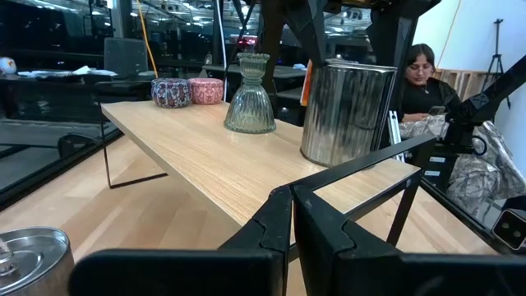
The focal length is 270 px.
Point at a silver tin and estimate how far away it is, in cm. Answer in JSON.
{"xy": [351, 86], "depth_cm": 21.4}
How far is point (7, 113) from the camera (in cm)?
325.7
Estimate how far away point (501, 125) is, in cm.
335.6
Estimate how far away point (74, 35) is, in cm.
324.2
